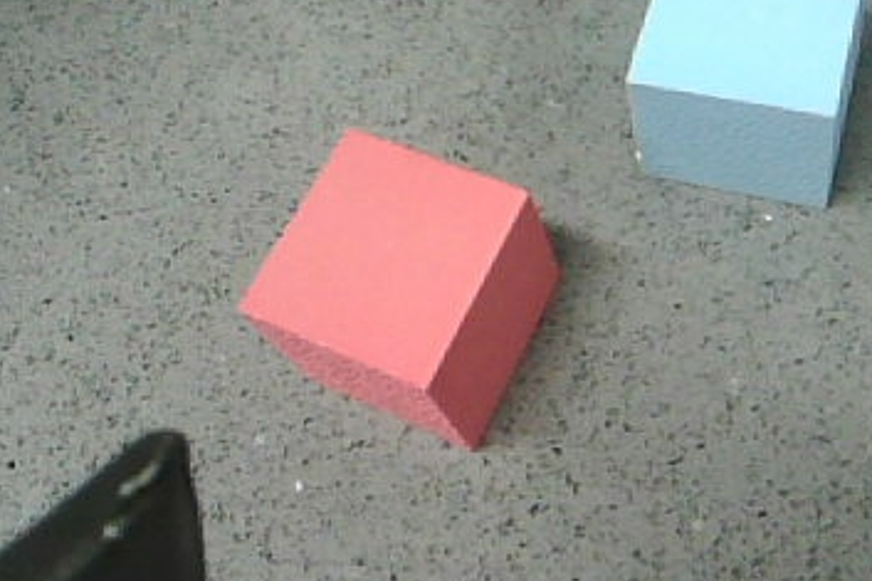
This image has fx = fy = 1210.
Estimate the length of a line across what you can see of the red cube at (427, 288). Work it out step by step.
Real span: about 7.9 cm
Endpoints: (292, 222), (529, 338)
Apparent span = sqrt((529 - 292)^2 + (338 - 222)^2) = 264 px
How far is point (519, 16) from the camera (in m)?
0.435
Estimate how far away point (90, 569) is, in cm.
8.9
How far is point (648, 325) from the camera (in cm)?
37.2
